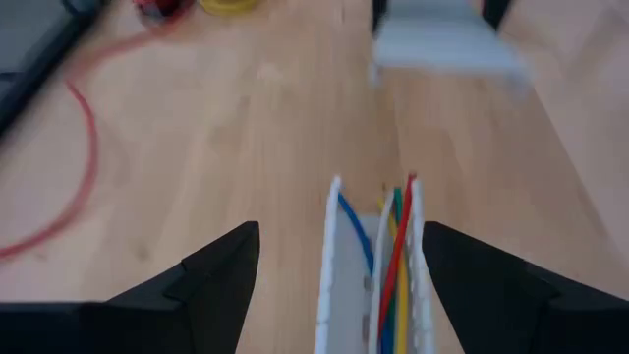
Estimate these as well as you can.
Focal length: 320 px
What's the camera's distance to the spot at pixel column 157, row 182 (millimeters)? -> roughly 254mm
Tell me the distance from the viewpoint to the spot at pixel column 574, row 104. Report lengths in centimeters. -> roughly 28.0cm
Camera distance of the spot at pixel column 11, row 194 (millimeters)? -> roughly 253mm
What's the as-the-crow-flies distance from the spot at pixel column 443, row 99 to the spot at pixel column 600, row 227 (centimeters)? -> roughly 15.1cm
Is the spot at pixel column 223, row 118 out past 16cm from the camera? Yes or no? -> yes
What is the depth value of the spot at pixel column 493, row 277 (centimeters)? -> roughly 7.1cm
